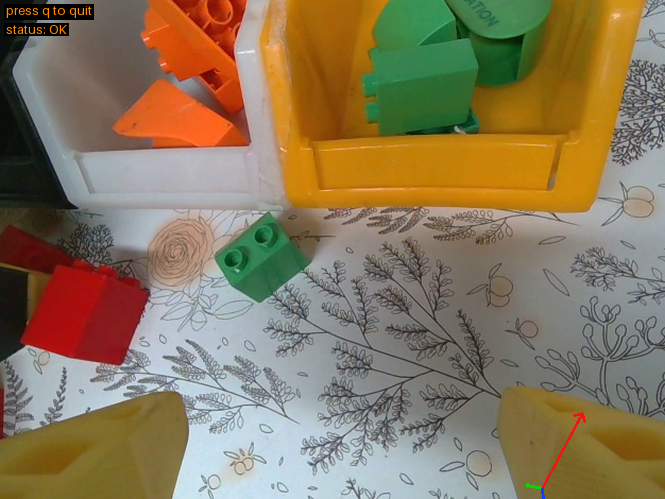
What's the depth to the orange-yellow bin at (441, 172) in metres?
0.158
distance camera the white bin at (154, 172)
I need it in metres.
0.194
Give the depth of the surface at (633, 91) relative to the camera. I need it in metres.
0.190
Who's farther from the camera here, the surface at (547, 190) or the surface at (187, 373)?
surface at (187, 373)
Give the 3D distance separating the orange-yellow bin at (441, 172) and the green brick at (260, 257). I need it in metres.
0.081
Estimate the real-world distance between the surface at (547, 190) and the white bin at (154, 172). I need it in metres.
0.168
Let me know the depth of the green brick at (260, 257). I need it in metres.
0.176
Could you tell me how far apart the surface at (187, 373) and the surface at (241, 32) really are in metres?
0.150
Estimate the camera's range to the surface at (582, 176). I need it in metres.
0.144
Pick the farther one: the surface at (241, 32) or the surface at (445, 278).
surface at (445, 278)
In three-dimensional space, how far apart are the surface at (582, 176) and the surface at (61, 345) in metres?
0.222
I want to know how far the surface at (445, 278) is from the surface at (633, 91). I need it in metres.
0.126
